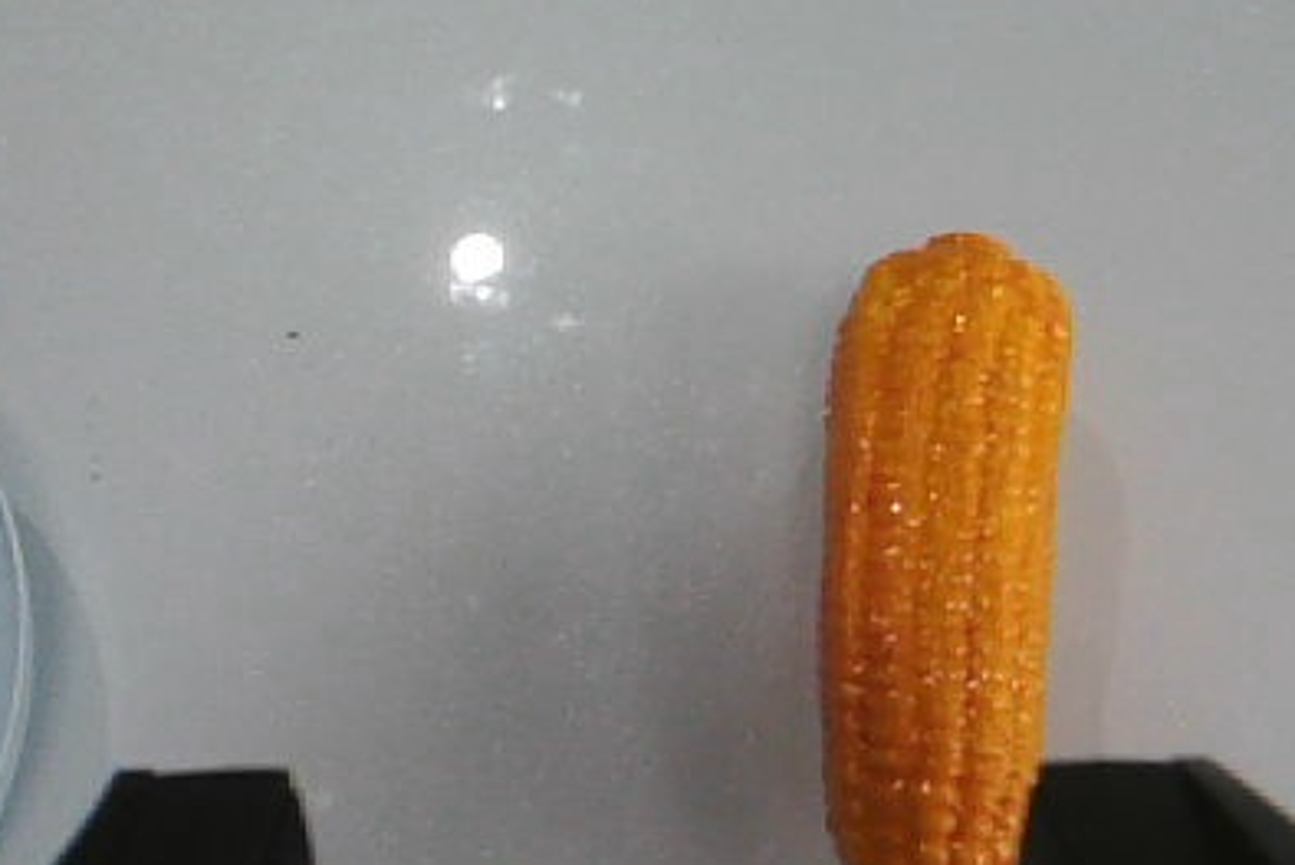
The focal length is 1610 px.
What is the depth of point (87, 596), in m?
0.357
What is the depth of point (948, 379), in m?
0.302
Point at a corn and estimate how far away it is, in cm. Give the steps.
Location: (948, 393)
Opposite edges: (826, 591), (1049, 607)
Span in pixels = sqrt((1049 - 826)^2 + (607 - 591)^2) = 224 px
True span: about 4.0 cm
Depth = focal length * true span / span in pixels = 1610 * 4.0 / 224 = 28.8 cm
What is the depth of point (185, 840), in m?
0.103
